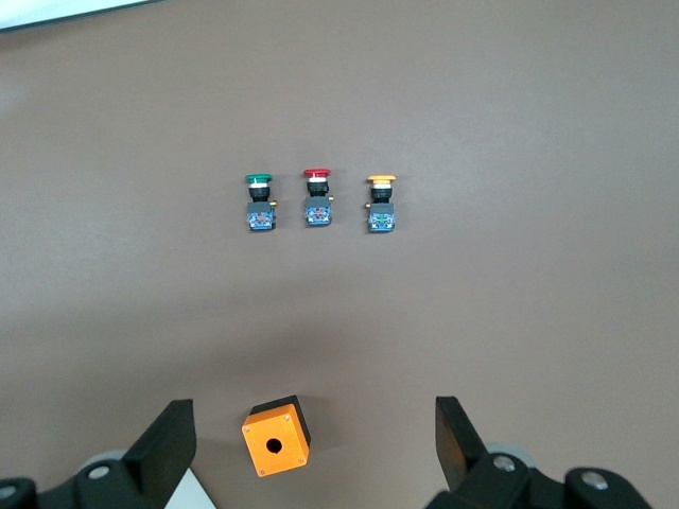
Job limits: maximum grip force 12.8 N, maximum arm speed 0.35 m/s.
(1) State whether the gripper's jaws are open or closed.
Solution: Open
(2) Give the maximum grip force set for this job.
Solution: The maximum grip force is 12.8 N.
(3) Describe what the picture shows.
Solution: A robot gripper is above a plain greyish surface with a row of three coloured push-button switches and an orange box with a round hole in its face.
(4) please estimate depth for the table at column 312, row 407
Round it. Spell it out.
Solution: sixty-two centimetres
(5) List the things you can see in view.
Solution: Three push-button switches with green, red and yellow tops, an orange and black box with a hole, and two black gripper fingers.
